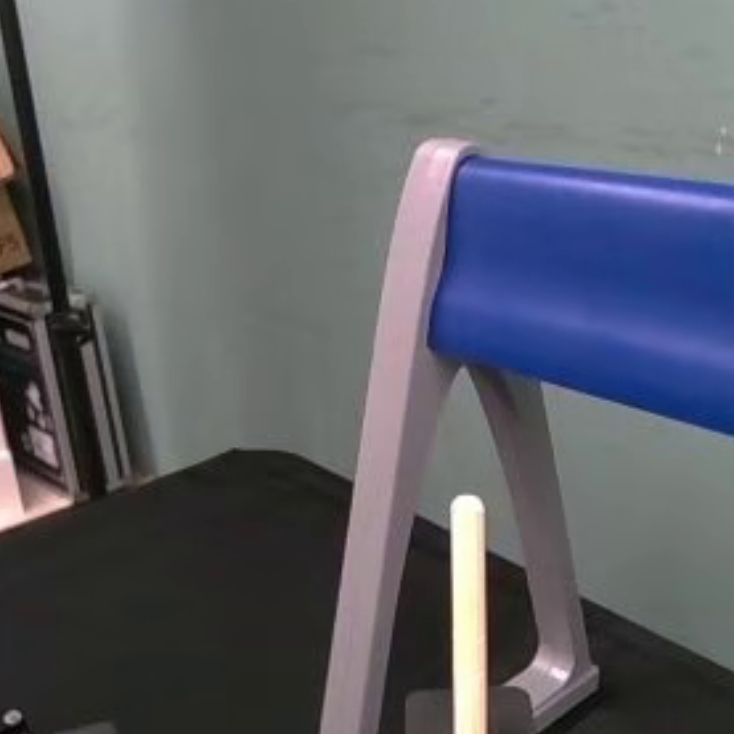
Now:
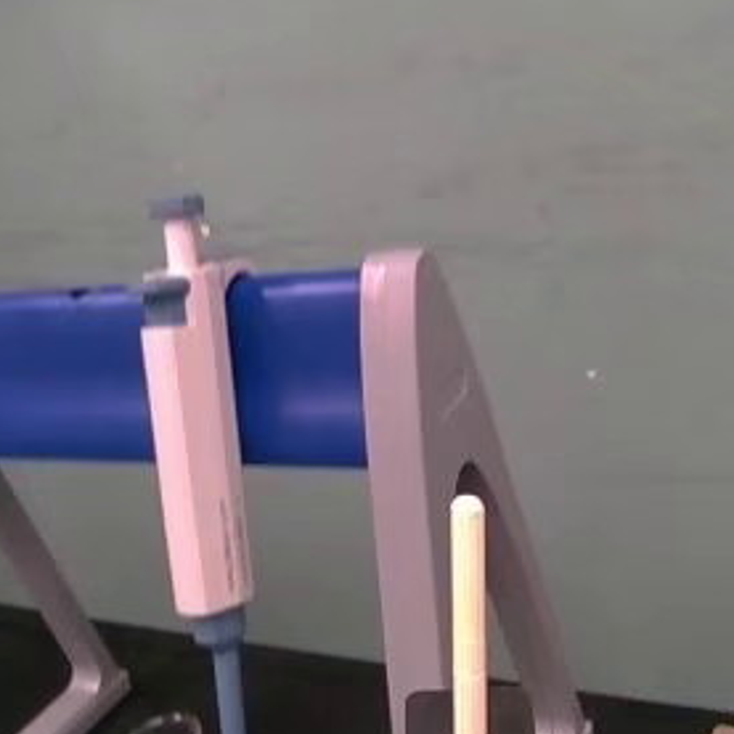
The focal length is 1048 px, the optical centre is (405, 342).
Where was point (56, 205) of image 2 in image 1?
[576, 97]
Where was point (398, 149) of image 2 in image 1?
out of view
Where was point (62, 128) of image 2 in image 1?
[609, 10]
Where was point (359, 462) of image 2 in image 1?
out of view
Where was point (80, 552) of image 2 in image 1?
[490, 476]
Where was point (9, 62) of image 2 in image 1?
out of view
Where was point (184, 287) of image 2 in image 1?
out of view
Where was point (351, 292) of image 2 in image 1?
out of view
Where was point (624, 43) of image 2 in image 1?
out of view
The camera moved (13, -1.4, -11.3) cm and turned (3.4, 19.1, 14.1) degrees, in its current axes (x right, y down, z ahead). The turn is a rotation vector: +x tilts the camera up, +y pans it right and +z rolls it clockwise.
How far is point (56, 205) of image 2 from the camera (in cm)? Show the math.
Same point in image 1: (576, 97)
Lens distortion: small
Corrected for the turn = (576, 97) rotated by (-3.4, -19.1, -14.1) degrees = (169, 169)
Disparity in x = 169 - 56 = 113 px
Pixels from centre = 169 - 405 = -236 px
Depth = (focal length × move right - pixels from centre × move ahead) / disparity = (1048 × 13 - (-236) × (-11.3)) / 113 = (13624 - 2666.8) / 113 = 10957.2 / 113 = 97.0 cm
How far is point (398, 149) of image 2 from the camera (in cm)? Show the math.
Same point in image 1: out of view, so can't triangulate
Estimated depth ≈ 78.2 cm
